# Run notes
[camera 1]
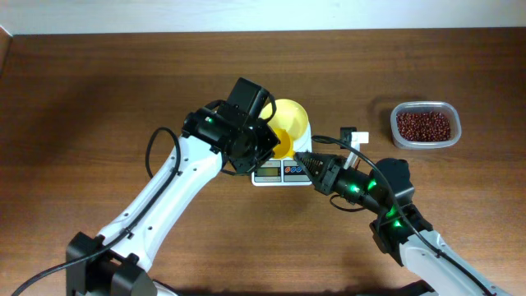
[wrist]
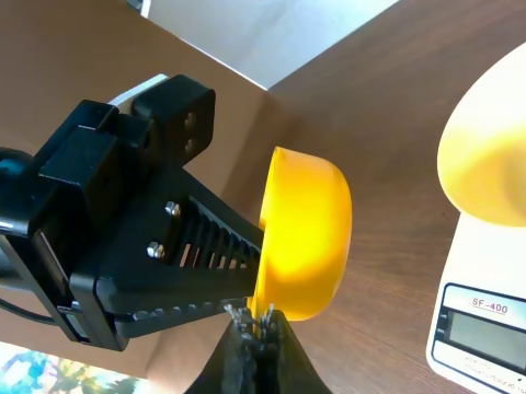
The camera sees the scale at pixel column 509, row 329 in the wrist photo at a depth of twenty-one centimetres.
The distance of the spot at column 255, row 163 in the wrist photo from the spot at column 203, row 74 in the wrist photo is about thirty centimetres.
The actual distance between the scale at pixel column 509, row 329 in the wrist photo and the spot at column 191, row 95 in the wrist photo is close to twenty-three centimetres.
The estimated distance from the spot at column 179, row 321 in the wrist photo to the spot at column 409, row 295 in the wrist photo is twenty-three centimetres.
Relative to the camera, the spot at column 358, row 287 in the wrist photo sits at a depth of thirty-six centimetres.
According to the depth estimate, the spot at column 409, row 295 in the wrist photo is thirty-one centimetres from the camera.
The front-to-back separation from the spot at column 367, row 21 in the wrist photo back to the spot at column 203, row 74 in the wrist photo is thirty-one centimetres.
